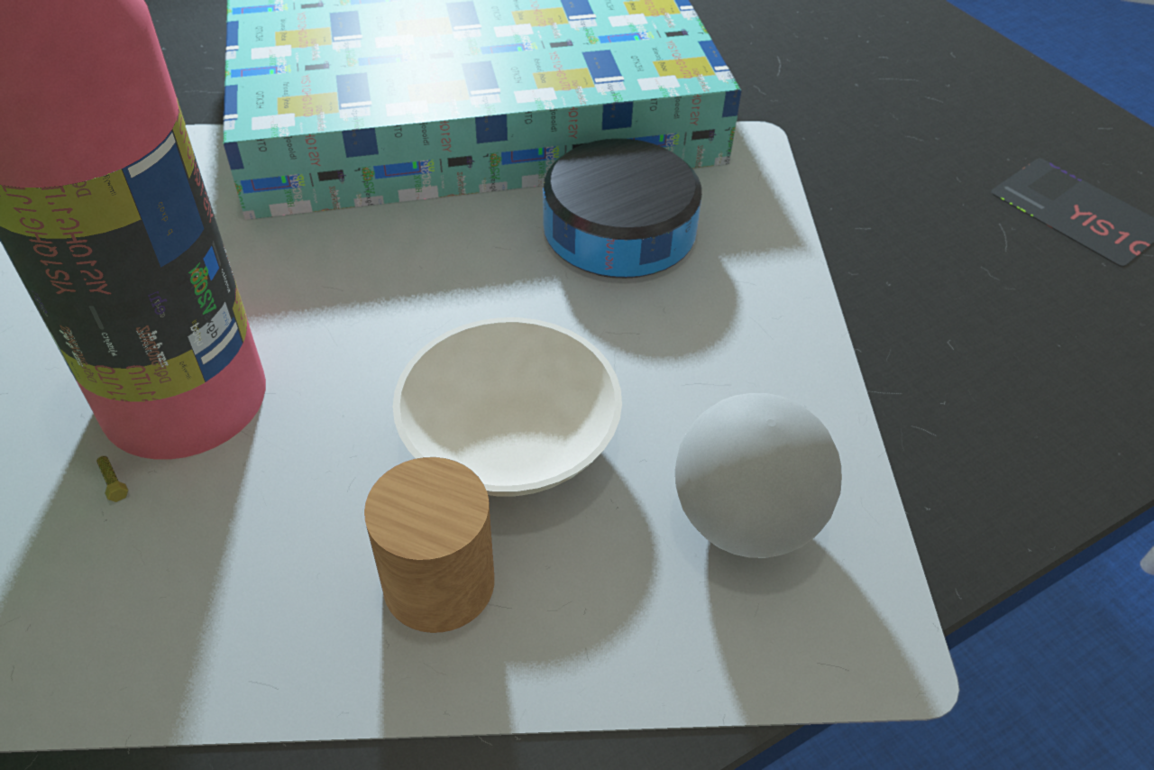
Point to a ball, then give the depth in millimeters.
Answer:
(758, 475), 369 millimeters

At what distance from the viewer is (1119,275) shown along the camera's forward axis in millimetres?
540

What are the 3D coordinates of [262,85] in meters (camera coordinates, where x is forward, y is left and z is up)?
(0.549, 0.175, 0.167)

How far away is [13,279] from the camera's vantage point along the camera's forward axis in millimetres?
516

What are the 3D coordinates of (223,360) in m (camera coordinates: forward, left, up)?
(0.422, 0.151, 0.011)

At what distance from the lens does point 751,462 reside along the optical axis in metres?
0.370

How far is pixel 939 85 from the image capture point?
662 millimetres

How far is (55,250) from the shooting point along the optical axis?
13.74 inches

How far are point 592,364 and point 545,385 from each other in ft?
0.092

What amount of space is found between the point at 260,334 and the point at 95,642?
0.169 metres

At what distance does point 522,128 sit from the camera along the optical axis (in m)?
0.545

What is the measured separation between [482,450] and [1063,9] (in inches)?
108.18

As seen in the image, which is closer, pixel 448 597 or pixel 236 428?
pixel 448 597

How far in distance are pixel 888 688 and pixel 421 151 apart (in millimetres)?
358

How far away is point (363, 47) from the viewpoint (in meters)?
0.578

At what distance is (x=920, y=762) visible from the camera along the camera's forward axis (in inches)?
50.64

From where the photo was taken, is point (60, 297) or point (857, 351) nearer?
point (60, 297)

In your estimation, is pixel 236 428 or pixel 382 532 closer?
pixel 382 532

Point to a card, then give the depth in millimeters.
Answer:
(1079, 211), 575 millimeters
